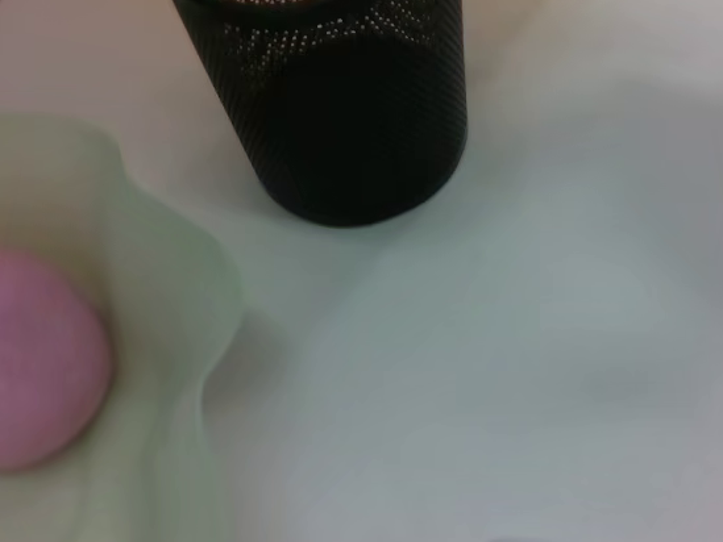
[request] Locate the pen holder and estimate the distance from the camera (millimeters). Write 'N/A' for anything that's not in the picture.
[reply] (324,83), 207 mm
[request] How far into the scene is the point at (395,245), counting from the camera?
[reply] 266 mm
